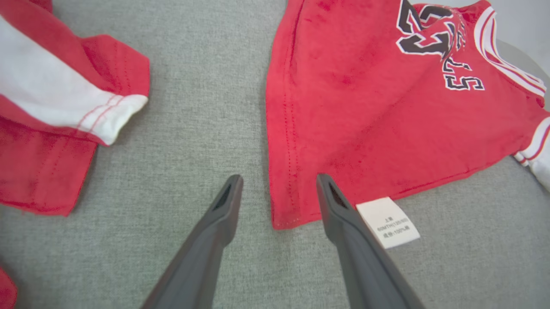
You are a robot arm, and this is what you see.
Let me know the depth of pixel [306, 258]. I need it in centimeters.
11.9
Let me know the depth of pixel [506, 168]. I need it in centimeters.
19.3
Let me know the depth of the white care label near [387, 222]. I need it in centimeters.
12.4
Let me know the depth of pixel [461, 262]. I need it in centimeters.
14.6
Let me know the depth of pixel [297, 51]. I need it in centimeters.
15.9
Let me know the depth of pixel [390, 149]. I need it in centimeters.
16.0
